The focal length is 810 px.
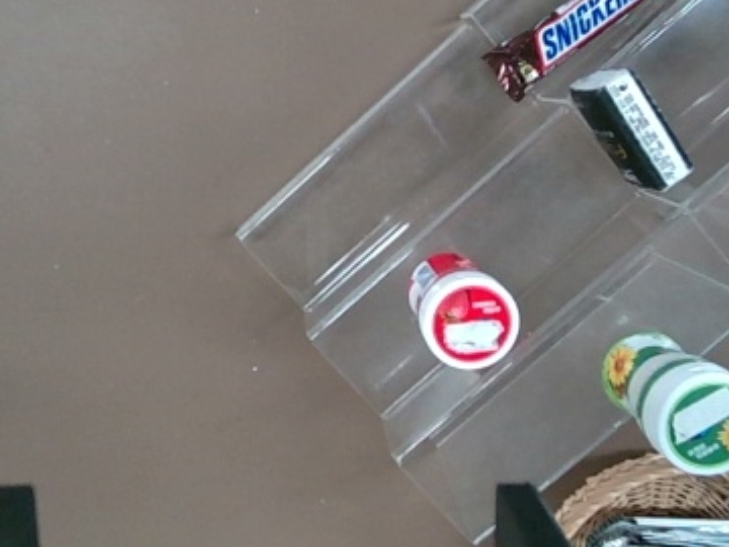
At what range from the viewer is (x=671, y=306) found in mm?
520

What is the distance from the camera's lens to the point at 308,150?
59.8 cm

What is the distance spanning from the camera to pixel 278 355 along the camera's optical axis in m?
0.630

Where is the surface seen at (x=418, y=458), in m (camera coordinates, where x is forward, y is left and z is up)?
(0.571, -0.037, -0.128)

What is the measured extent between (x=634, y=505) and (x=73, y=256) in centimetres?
46.9

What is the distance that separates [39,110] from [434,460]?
1.266ft

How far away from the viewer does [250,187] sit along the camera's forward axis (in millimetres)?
602

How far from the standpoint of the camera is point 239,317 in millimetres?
622

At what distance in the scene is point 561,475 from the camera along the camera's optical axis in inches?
23.46

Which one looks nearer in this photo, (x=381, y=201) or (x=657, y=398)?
(x=657, y=398)

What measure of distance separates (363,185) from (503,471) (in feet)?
0.739

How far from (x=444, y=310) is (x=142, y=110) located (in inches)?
11.94

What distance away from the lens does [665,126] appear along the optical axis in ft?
1.442

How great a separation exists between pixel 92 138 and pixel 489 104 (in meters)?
0.298

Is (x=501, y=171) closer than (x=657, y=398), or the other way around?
(x=657, y=398)

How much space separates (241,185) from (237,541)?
0.951ft

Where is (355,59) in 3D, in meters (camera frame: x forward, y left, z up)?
(0.585, 0.007, 0.158)

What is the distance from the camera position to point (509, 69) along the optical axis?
0.523 metres

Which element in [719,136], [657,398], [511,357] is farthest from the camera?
[719,136]

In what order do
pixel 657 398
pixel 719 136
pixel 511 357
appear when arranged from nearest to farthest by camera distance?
pixel 657 398, pixel 511 357, pixel 719 136

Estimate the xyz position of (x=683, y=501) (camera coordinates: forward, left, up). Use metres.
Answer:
(0.638, -0.240, -0.171)

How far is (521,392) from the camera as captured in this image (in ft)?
1.813

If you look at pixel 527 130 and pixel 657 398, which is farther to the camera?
pixel 527 130
